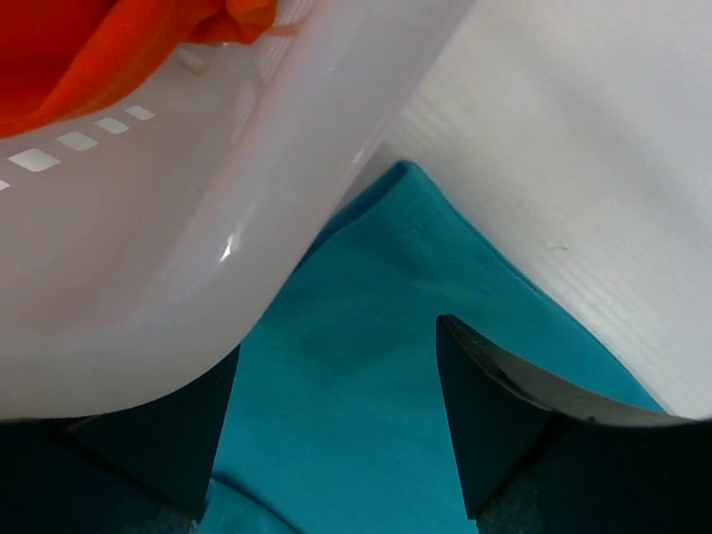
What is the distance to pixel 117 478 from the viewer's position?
73 mm

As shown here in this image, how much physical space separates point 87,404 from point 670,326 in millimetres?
201

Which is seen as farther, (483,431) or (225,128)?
(225,128)

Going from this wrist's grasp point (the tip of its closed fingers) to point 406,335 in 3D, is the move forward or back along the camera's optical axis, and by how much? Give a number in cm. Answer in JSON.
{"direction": "forward", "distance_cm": 2.7}

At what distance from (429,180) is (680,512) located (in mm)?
125

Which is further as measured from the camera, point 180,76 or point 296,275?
point 296,275

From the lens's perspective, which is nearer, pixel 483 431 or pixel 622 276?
pixel 483 431

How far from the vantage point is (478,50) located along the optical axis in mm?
141

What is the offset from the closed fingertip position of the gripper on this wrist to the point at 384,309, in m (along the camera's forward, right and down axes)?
(0.023, 0.017, -0.002)

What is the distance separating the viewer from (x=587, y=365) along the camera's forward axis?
180 millimetres

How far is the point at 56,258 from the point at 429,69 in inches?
5.95

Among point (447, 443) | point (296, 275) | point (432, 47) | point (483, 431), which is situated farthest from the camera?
point (447, 443)

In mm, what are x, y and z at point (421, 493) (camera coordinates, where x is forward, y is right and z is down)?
(204, 32, 104)

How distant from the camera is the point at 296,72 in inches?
5.58

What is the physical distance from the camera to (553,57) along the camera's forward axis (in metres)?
0.142

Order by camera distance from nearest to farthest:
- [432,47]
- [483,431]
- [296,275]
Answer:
[483,431] < [432,47] < [296,275]

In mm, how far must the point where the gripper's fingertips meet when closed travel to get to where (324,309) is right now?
24

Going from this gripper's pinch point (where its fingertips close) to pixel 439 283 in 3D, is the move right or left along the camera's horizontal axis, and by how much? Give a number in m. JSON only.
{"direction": "right", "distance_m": 0.038}

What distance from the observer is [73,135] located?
5.90 inches

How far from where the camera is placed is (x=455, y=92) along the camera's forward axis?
0.477ft

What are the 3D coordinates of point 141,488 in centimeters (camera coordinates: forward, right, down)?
(8.2, -4.0, 4.1)

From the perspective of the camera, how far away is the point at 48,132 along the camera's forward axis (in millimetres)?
150

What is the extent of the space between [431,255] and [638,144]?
0.266 ft

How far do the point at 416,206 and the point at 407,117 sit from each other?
0.101ft

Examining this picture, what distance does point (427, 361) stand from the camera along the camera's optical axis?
7.09 inches

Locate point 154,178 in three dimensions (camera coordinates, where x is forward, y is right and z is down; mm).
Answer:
(155, -71, -33)

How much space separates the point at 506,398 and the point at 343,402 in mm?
115
